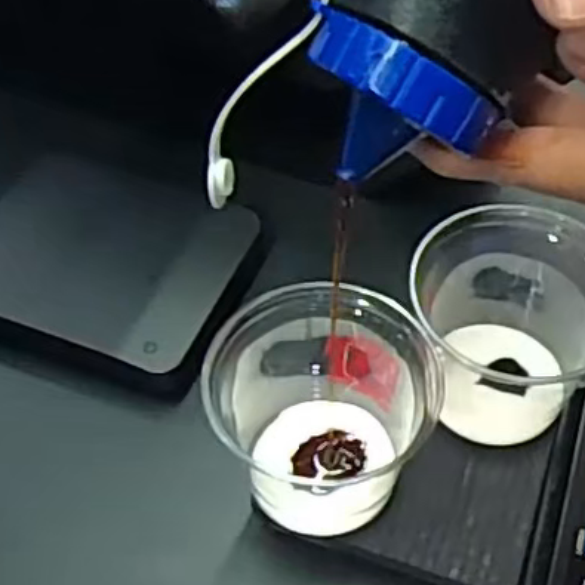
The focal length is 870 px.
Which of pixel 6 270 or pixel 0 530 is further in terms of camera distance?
pixel 6 270

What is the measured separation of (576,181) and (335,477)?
202 mm

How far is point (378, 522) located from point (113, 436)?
161 mm

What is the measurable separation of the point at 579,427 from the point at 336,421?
127 millimetres

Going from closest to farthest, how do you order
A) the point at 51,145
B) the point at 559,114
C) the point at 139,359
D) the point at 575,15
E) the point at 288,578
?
the point at 575,15
the point at 559,114
the point at 288,578
the point at 139,359
the point at 51,145

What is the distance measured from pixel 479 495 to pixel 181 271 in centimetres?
21.0

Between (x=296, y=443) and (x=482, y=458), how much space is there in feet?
0.30

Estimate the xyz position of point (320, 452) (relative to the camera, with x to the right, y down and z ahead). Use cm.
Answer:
(1.4, 7.7, 41.6)

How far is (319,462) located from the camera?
0.41 meters

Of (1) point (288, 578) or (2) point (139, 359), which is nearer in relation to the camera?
(1) point (288, 578)

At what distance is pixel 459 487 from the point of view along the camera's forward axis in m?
0.41

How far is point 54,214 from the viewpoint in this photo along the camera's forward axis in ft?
1.76

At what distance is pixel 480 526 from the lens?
15.78 inches

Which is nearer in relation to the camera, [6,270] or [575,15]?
[575,15]

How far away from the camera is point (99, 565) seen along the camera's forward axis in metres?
0.43

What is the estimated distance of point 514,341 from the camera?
0.45 meters

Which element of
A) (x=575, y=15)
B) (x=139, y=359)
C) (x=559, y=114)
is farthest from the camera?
(x=139, y=359)

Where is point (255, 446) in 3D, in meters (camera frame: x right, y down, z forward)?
(-0.018, 0.075, 0.419)

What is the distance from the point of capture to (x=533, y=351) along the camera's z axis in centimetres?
44.7

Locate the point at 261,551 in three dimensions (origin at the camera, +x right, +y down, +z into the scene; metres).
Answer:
(-0.016, 0.130, 0.431)

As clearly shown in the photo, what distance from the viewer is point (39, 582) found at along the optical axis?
16.54 inches

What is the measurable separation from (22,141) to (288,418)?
316mm

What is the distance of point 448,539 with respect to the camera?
39.7 centimetres
